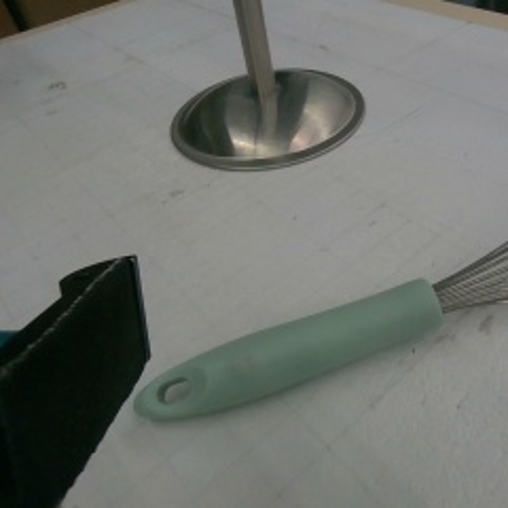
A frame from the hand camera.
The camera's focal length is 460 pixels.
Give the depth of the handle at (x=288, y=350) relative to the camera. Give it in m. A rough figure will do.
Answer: I'd estimate 0.18 m.
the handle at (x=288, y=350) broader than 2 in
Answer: no
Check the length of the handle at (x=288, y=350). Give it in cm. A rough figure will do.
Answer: It's about 13 cm long.
